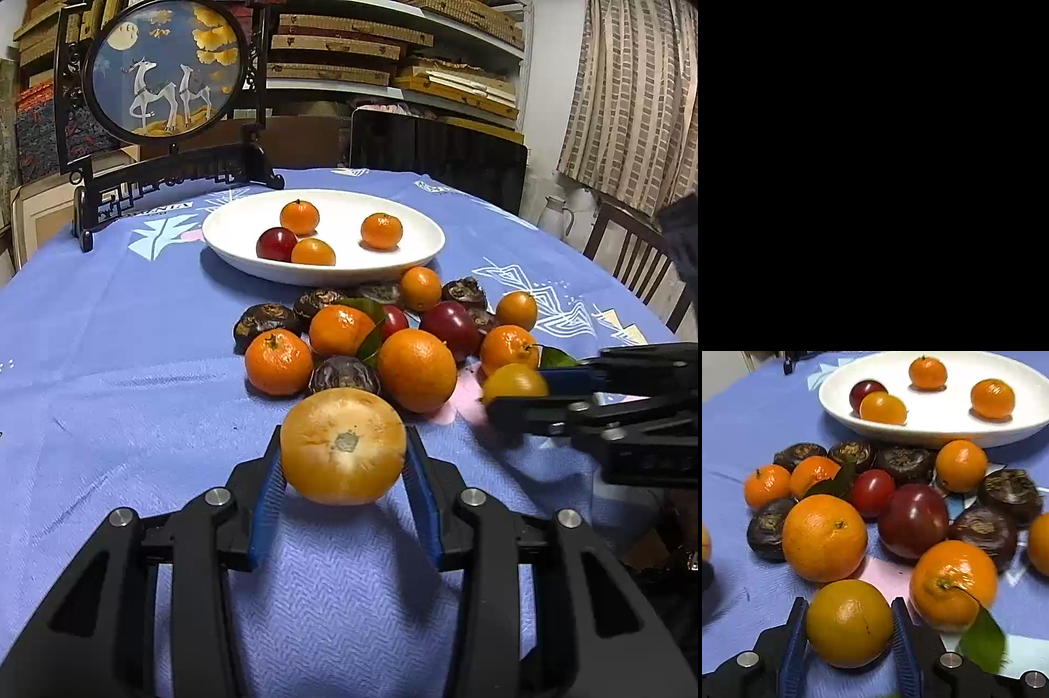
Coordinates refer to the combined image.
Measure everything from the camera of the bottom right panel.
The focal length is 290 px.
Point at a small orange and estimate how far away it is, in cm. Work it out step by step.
Location: (849, 622)
Edge pixels: (809, 640), (890, 606)
Size in the image = √((890 - 809)² + (640 - 606)²) = 88 px
True size ≈ 3.5 cm
Distance = focal length · true size / size in the image = 290 · 3.5 / 88 = 11.5 cm
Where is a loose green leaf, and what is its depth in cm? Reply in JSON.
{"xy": [981, 640], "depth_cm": 10.5}
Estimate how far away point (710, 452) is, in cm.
31.1
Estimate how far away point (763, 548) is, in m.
0.17
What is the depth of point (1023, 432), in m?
0.18
